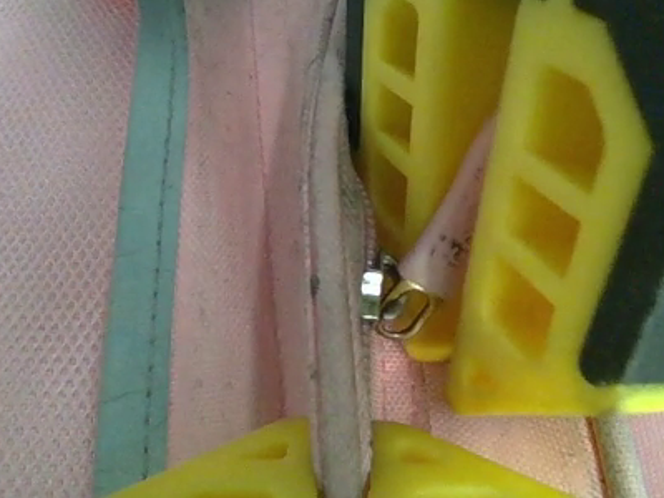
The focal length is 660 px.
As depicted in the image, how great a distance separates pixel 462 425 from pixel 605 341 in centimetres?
4.7

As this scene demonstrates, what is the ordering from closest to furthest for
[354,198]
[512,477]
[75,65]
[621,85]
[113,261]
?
[621,85] → [512,477] → [354,198] → [113,261] → [75,65]

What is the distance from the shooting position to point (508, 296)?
7.8 cm

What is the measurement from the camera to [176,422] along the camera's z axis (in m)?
0.108

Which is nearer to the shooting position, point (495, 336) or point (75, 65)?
point (495, 336)

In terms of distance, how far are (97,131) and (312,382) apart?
7.8 cm

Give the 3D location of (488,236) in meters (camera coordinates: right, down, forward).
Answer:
(0.018, -0.002, 0.076)

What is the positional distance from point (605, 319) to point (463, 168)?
0.034 metres

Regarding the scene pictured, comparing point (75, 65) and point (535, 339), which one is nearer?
point (535, 339)

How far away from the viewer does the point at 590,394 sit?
0.066 meters

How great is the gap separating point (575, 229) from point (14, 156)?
0.111m

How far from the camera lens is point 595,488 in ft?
0.345

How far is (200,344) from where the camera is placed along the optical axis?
11.4 centimetres

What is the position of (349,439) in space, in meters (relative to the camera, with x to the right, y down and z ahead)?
(0.002, 0.022, 0.078)

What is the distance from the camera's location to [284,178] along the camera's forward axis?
4.80 inches

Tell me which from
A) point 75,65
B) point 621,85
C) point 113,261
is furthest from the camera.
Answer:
point 75,65

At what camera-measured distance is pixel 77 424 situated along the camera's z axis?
10.8 cm

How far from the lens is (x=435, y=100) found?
85 mm

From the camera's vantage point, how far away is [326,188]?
9.6 cm

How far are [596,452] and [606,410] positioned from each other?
0.154 feet

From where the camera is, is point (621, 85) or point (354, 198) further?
point (354, 198)

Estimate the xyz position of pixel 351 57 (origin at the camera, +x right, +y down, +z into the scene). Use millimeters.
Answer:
(3, -30, 102)

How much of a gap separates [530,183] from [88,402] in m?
0.080
